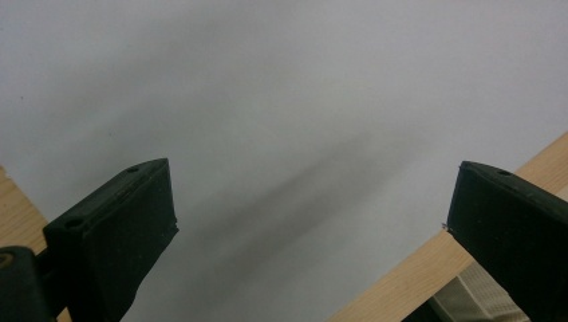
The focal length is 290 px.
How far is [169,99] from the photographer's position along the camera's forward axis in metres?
0.130

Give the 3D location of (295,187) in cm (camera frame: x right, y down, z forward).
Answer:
(0.5, 1.2, 13.6)

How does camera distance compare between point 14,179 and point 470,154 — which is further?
point 470,154

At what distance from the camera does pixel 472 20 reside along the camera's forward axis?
14.8cm

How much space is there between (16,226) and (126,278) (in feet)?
0.291

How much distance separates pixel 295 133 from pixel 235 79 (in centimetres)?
3.7

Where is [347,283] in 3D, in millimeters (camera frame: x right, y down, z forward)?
(30, 58, 138)

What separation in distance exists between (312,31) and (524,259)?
119 mm

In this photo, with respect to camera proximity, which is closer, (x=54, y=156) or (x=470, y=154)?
(x=54, y=156)

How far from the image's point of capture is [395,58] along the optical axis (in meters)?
0.143

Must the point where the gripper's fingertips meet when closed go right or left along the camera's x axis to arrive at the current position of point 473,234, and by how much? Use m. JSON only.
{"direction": "right", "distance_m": 0.045}

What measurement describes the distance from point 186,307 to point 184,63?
10.9cm

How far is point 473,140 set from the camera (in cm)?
14.7

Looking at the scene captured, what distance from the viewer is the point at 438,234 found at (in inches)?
5.72

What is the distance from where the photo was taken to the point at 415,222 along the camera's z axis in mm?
143

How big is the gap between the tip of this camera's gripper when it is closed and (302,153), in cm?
2.6

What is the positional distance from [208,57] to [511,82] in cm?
15.4

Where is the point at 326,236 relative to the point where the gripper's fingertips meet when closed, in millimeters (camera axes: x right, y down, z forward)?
(10, 28, 24)

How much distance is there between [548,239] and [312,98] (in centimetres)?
9.9

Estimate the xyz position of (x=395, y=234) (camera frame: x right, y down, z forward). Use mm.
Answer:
(55, 36, 142)

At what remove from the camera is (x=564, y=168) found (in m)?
0.157

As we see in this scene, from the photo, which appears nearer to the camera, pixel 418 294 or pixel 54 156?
pixel 54 156

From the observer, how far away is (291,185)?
13.5 centimetres

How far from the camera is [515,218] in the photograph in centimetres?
7.0

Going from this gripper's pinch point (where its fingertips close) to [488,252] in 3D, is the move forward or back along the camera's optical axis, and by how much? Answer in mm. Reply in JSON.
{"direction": "back", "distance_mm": 35}
